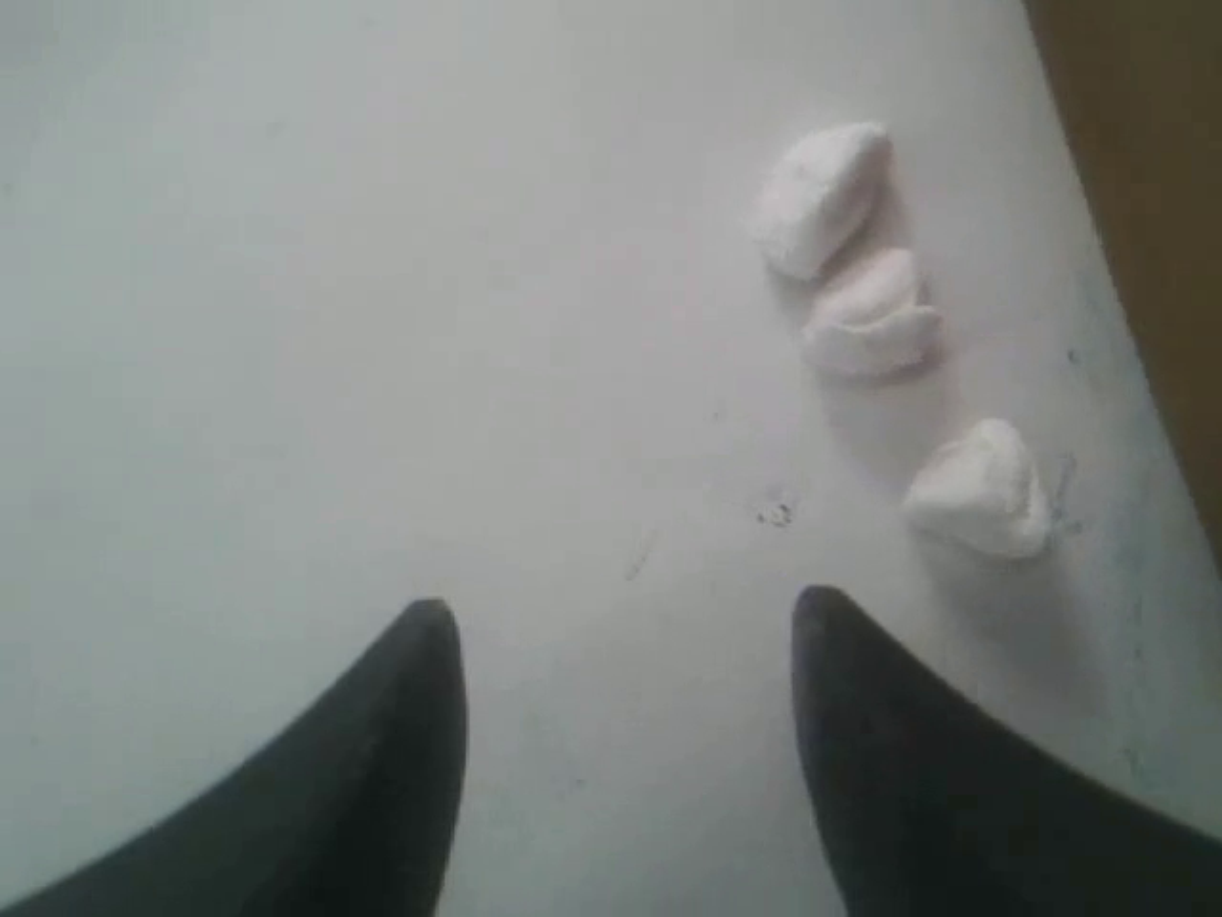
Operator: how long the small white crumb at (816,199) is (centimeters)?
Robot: around 2.9 centimeters
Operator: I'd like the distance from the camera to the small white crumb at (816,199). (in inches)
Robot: around 6.1 inches
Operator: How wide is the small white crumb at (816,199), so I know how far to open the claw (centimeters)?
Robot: around 1.9 centimeters
